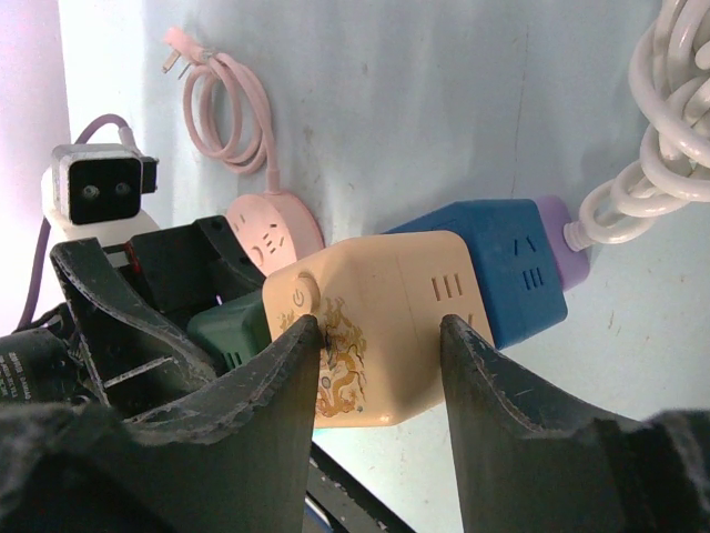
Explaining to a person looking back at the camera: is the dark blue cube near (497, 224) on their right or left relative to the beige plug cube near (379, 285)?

Left

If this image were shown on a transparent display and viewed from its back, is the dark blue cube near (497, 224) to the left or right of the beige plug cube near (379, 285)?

Left

